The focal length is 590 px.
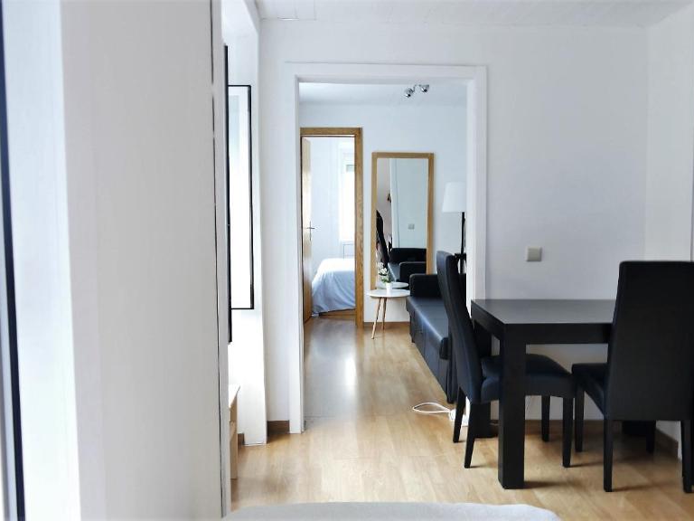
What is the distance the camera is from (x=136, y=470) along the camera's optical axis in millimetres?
839

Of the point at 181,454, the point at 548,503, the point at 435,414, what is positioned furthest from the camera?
the point at 435,414

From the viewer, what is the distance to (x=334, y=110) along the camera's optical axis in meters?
6.61

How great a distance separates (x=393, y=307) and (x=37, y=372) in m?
6.20

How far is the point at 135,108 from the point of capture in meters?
0.84

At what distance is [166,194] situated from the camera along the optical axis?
3.27 ft

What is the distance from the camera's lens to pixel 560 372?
2936mm

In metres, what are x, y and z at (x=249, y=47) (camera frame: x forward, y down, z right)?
(3.26, -1.16, -0.53)

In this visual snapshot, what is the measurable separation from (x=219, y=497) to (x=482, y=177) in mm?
2529

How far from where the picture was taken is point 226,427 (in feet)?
5.14

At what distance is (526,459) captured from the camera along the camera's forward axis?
3.12 metres

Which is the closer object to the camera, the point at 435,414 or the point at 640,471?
the point at 640,471

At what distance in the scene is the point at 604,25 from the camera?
345cm

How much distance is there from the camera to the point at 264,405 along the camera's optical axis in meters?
3.37

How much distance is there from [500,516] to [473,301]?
2484 mm

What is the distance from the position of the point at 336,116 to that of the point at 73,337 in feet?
20.4

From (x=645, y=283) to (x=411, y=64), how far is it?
181 centimetres

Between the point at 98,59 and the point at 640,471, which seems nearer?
the point at 98,59

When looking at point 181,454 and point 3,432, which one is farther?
point 181,454

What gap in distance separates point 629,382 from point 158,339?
7.72 ft

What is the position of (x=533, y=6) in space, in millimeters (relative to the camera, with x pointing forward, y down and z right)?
(3166, -1369, 1009)

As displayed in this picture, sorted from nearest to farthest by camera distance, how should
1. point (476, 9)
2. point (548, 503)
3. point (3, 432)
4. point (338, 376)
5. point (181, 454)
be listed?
point (3, 432) → point (181, 454) → point (548, 503) → point (476, 9) → point (338, 376)

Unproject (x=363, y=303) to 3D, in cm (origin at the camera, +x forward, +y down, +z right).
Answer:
(685, 50, 20)
